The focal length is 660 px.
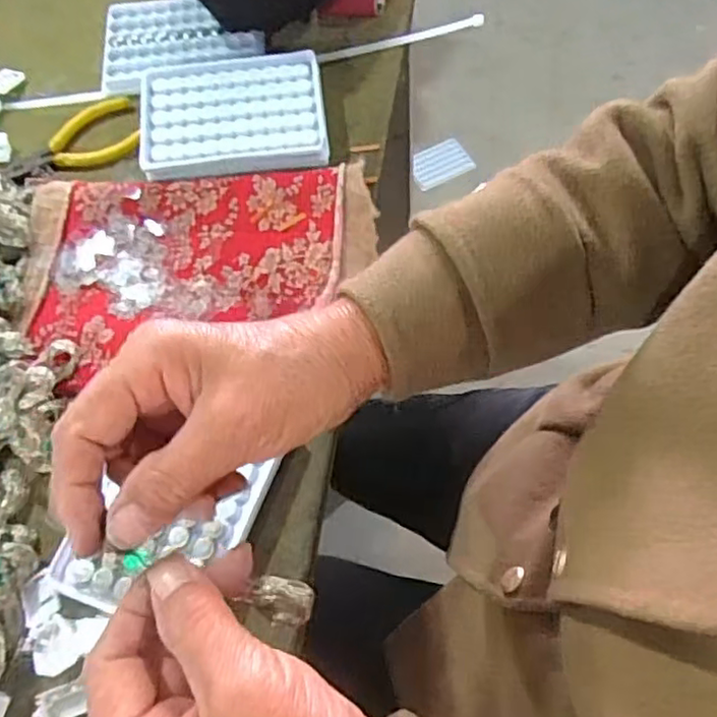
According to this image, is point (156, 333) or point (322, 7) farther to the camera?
point (322, 7)

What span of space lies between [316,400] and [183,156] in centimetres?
28.1

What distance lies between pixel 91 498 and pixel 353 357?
108 millimetres

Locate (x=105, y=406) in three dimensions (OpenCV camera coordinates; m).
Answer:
(-0.089, 0.017, 0.236)

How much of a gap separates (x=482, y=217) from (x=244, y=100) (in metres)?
0.277

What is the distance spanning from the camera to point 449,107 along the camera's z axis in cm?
142.8

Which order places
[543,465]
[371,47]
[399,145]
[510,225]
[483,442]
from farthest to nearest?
[399,145] → [483,442] → [371,47] → [543,465] → [510,225]

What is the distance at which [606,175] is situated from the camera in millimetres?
291

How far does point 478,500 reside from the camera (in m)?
0.447

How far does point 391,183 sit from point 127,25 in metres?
0.398

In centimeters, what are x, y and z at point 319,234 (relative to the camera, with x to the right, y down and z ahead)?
(-2.6, -8.3, 44.3)

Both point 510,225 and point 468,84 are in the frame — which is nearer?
point 510,225

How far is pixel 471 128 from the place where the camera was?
142.1 cm

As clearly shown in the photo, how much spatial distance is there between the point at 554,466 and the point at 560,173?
19.0cm

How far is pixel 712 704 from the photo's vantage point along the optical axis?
20.5cm

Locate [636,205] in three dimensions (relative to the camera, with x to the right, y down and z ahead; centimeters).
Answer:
(12.3, -6.8, 28.8)

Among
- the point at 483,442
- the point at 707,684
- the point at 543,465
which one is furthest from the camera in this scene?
the point at 483,442

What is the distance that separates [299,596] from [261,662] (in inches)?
1.67

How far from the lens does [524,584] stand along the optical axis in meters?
0.366

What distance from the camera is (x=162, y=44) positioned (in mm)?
531

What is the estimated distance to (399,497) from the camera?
628 mm

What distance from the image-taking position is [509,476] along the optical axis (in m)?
0.437

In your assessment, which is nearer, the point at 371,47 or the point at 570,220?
the point at 570,220
